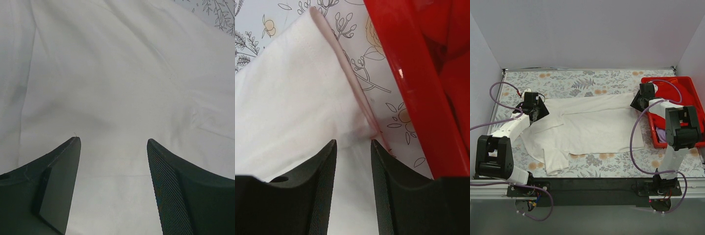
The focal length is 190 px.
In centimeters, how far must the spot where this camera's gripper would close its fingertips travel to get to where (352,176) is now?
4.2

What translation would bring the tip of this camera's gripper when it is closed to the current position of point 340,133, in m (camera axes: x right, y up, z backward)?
(-0.010, 0.007, -0.015)

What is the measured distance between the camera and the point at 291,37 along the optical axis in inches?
5.93

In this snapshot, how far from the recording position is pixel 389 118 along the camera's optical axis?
152mm

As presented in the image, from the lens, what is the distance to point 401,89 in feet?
0.232

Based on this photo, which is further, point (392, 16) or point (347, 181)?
point (347, 181)

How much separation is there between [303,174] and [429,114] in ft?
0.185

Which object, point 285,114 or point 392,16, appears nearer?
point 392,16

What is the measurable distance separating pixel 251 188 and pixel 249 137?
177 millimetres

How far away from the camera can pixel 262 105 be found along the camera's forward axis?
0.177 meters

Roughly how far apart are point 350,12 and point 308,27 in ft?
0.111

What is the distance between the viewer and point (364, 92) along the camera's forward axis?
0.155 meters

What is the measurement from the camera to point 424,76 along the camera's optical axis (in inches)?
2.64

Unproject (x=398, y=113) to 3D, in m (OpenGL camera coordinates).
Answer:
(0.036, 0.003, -0.149)

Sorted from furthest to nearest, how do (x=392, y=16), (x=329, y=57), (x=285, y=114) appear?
(x=285, y=114) > (x=329, y=57) > (x=392, y=16)

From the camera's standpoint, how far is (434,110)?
0.068 metres

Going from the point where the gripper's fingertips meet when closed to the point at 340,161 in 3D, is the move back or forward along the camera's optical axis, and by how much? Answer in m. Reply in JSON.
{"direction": "forward", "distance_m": 0.026}

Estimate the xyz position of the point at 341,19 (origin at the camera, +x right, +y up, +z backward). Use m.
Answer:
(-0.008, 0.075, -0.148)

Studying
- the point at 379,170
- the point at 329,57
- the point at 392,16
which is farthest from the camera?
the point at 329,57

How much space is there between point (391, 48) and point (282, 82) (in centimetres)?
12.2

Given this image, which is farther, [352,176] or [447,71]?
[352,176]

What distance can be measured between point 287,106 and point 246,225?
14.5 cm

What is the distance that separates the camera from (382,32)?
68mm

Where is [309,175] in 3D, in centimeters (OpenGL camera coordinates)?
(-1.8, -2.4, -8.1)

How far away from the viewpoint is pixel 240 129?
0.627 feet

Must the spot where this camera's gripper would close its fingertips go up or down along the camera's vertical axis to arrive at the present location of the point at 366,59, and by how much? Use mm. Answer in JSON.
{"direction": "up", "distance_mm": 65}
